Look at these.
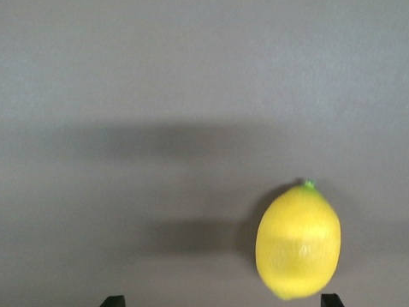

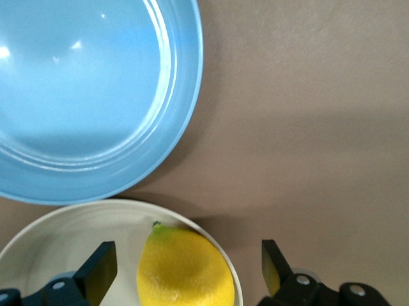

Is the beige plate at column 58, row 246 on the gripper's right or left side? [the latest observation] left
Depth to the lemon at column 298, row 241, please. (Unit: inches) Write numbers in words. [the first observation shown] nine inches
